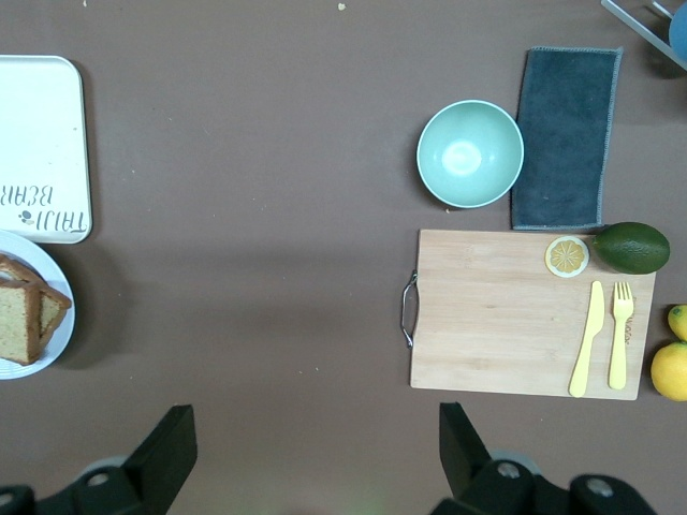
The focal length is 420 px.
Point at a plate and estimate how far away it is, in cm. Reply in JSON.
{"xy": [17, 247], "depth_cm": 60.5}
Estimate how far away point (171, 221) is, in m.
0.61
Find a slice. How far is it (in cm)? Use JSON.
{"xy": [19, 297], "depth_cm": 57.1}
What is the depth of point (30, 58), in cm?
58.7
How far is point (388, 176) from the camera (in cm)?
58.4
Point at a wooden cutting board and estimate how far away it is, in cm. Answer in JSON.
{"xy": [499, 326], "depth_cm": 59.6}
